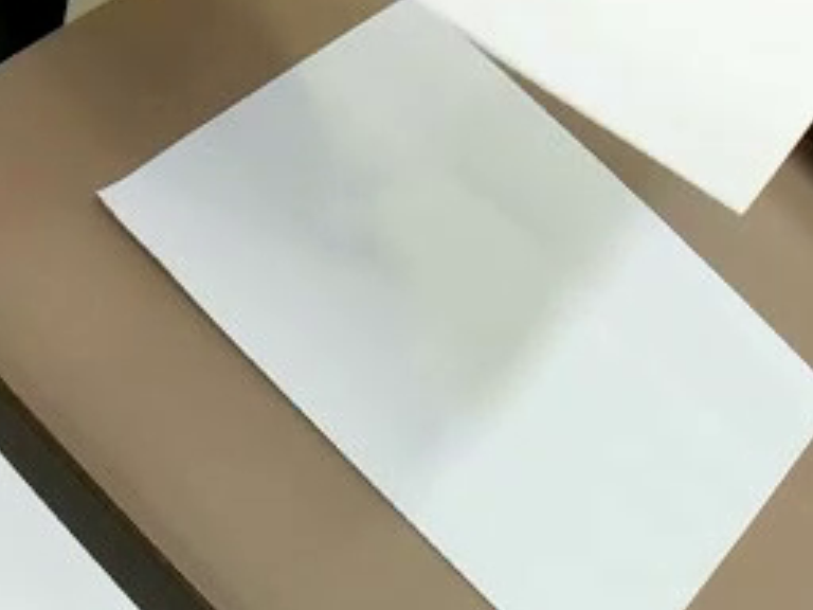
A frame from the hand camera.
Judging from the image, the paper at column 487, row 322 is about 11.6 inches long.
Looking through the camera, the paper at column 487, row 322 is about 19.4 inches away.
